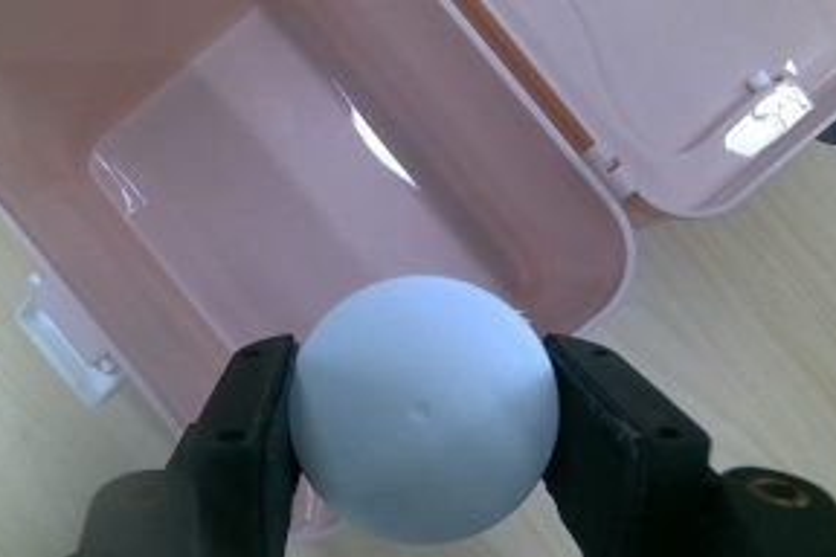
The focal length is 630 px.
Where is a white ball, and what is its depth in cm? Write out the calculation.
Pixel: (425, 395)
Edges: (291, 409), (555, 409)
Size in the image = 555 - 291 = 264 px
Actual size ≈ 3.7 cm
Distance = focal length · actual size / size in the image = 630 · 3.7 / 264 = 8.8 cm
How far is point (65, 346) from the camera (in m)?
0.225
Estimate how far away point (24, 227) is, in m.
0.208
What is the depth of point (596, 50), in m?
0.226
